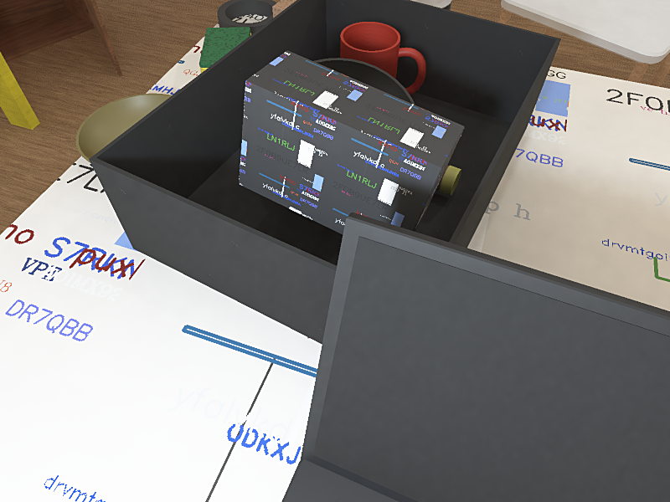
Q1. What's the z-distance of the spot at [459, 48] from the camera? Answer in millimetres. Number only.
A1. 603

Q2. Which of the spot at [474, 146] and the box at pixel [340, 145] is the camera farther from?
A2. spot at [474, 146]

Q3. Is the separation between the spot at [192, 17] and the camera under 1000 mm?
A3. No.

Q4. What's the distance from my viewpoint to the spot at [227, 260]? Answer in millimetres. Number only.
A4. 416

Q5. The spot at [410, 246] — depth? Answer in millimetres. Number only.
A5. 259

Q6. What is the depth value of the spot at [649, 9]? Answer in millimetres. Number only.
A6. 1295

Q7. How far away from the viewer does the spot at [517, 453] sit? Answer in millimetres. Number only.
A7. 293

